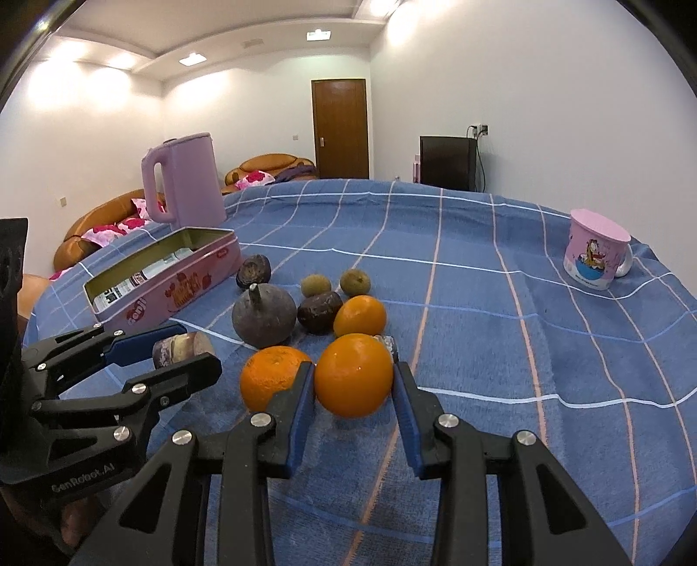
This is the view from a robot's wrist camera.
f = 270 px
A grasp on the large round orange @ 354,368 requires a jaw opening of about 3.3 cm.
In the real scene, the large round orange @ 354,368 and the dark wrinkled fruit @ 318,311 are separated by 9.9 cm, point to point.
